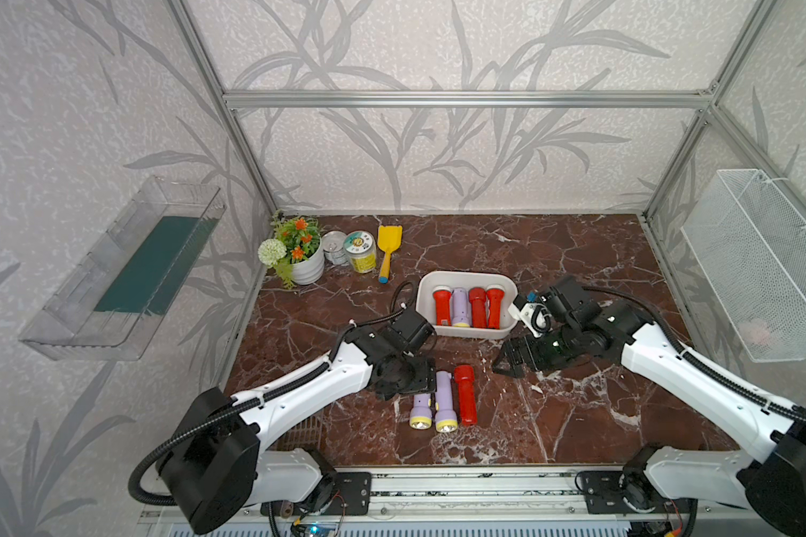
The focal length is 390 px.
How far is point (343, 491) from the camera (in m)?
0.748
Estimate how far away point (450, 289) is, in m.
1.011
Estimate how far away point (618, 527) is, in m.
0.721
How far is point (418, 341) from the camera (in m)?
0.678
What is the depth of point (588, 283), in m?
1.073
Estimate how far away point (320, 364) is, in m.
0.527
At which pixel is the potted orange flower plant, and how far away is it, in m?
(296, 251), 0.969 m
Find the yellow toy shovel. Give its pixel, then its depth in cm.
(389, 237), 116.1 cm
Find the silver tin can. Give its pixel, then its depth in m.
(336, 250), 1.071 m
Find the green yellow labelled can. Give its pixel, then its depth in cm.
(361, 246), 104.4 cm
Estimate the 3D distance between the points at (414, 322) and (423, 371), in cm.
13.3
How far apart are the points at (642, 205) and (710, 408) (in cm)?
91.3
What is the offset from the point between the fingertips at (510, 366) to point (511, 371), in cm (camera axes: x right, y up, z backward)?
-1.2, 1.7, 8.7
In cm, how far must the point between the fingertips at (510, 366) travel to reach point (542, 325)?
11.8
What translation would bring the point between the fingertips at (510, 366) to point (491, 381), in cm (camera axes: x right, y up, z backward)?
-2.3, -7.3, -13.0
